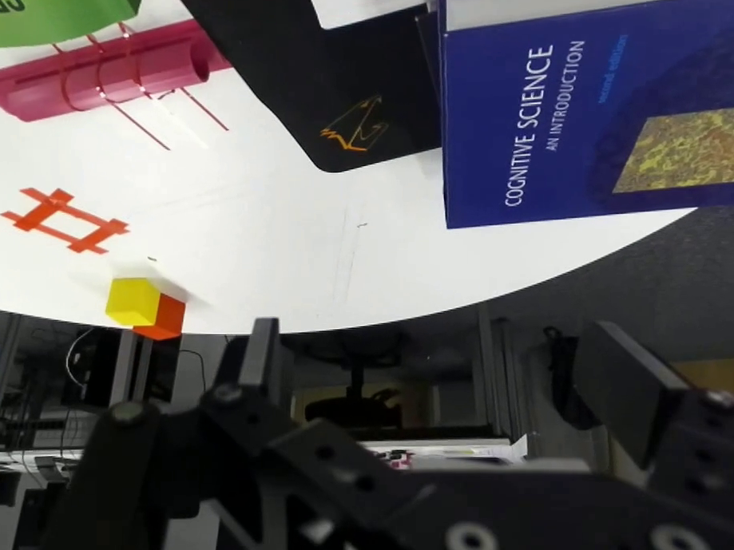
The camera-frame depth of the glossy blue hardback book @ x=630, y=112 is 302 mm.
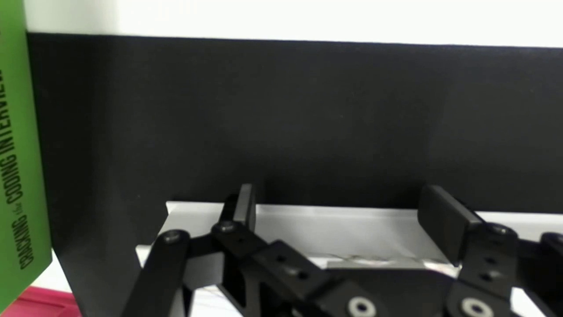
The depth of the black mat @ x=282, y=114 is 145 mm.
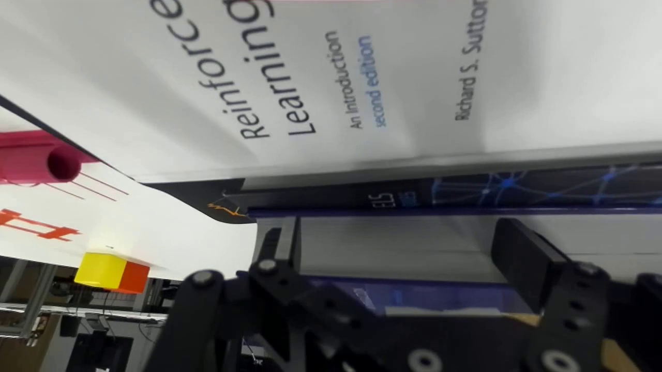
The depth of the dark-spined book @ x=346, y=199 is 169 mm.
